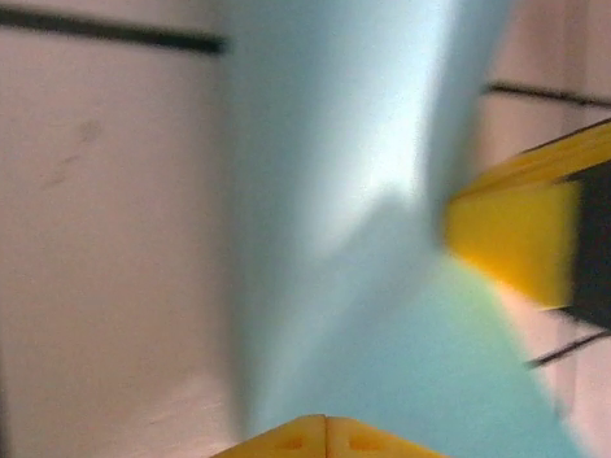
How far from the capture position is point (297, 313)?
122 mm

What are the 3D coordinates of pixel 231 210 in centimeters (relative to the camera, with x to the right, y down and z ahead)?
(-1.6, -0.4, 11.1)

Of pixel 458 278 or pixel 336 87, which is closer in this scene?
pixel 336 87

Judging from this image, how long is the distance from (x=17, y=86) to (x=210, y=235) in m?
0.043

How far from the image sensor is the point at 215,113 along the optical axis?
0.108 meters

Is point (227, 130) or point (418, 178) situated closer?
point (227, 130)

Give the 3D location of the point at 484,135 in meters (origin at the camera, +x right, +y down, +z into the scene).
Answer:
(0.057, -0.030, 0.165)

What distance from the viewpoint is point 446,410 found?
0.524 feet

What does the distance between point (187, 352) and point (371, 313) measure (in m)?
0.053

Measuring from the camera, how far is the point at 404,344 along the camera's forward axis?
0.479 feet

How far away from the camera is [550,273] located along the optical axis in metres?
0.130

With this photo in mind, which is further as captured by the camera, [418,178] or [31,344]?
[418,178]

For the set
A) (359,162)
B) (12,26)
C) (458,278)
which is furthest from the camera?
(458,278)

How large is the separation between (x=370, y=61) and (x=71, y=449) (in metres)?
0.110

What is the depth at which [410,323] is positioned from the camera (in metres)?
0.147

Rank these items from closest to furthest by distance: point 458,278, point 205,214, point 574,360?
point 205,214, point 458,278, point 574,360

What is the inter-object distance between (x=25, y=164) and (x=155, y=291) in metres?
0.032

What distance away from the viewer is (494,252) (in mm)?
139

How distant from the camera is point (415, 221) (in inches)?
5.77

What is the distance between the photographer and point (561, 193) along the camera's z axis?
0.125 metres

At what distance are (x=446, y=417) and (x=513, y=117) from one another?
0.102 meters

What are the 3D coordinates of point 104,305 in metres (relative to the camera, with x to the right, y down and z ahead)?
(-0.037, 0.014, 0.095)

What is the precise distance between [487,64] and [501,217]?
0.184 ft
